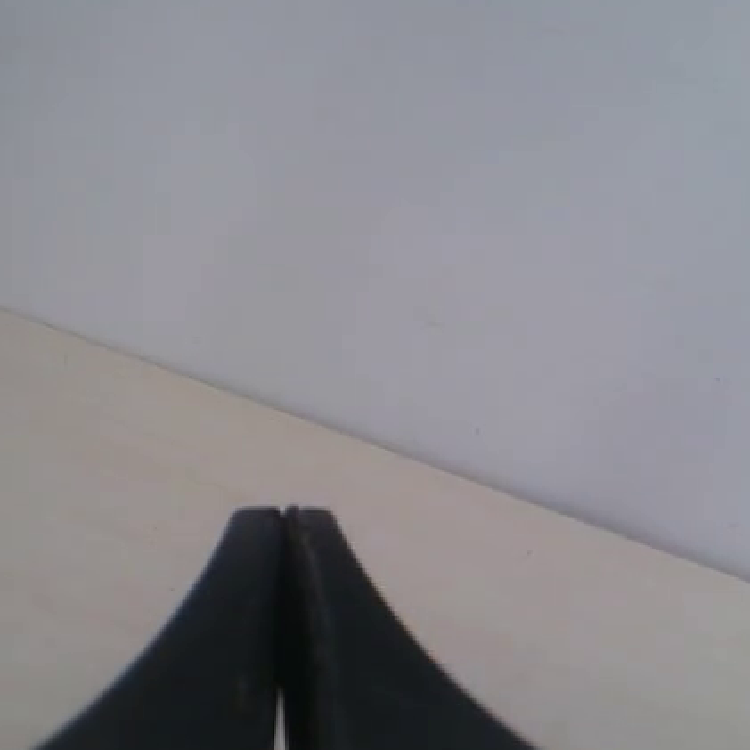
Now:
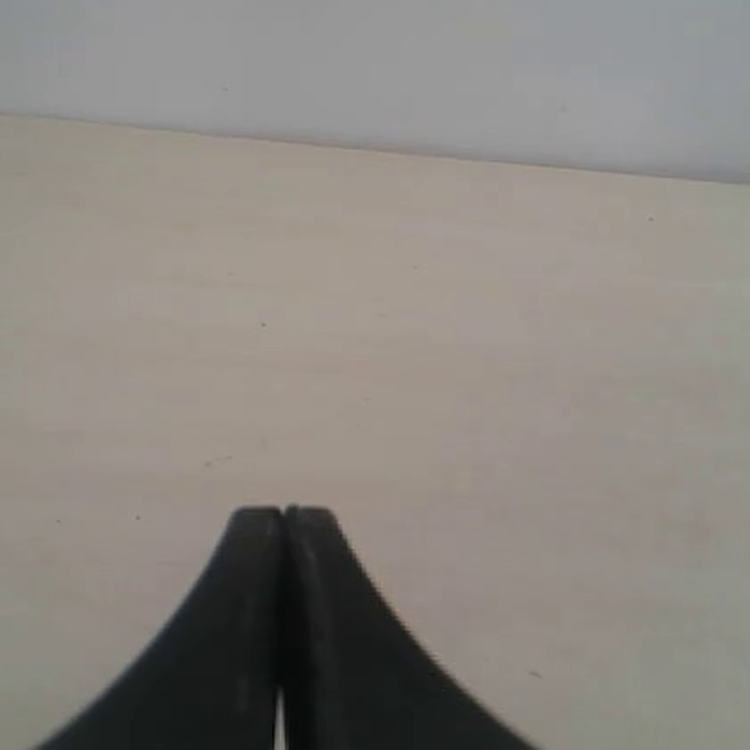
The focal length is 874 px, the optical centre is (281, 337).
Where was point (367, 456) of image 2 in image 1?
out of view
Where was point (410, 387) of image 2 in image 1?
hidden
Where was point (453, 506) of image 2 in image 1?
out of view
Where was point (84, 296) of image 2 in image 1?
[30, 527]
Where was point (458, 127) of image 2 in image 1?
[394, 420]
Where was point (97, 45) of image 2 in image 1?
[102, 278]
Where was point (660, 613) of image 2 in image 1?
out of view
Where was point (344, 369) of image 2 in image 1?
hidden
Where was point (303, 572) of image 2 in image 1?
on the gripper
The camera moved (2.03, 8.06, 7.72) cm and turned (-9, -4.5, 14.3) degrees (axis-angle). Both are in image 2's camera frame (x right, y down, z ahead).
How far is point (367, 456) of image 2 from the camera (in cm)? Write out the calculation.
In image 1: out of view, so can't triangulate
Estimated depth ≈ 39.4 cm
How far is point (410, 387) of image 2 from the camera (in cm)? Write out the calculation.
In image 1: hidden, so can't triangulate
Estimated depth ≈ 43.7 cm
